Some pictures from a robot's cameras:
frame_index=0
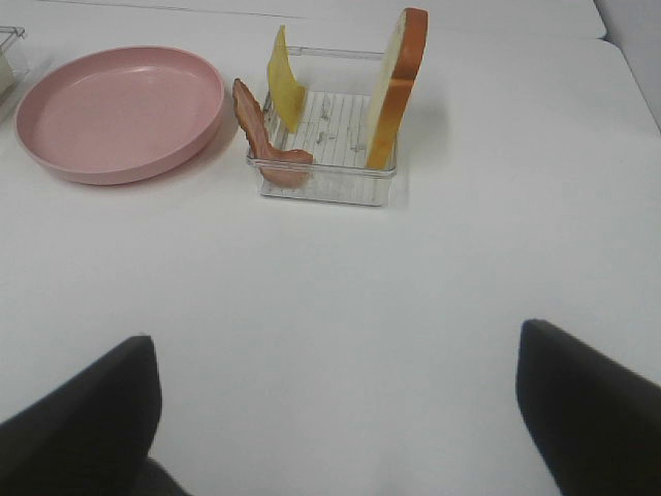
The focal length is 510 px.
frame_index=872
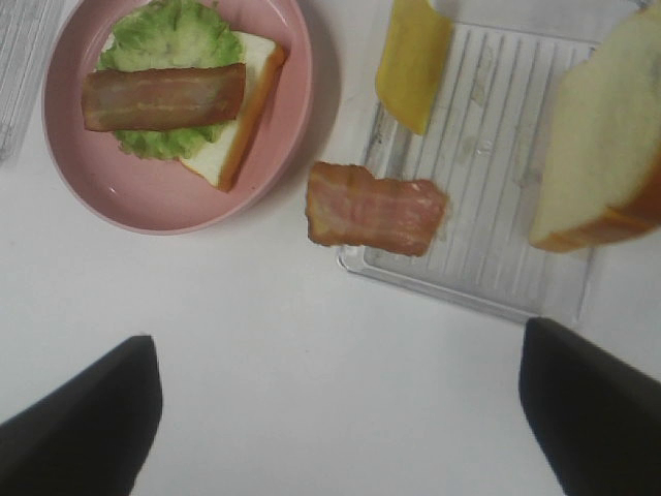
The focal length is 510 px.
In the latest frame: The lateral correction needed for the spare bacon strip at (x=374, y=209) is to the right.
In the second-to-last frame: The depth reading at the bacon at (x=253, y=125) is 0.455 m.
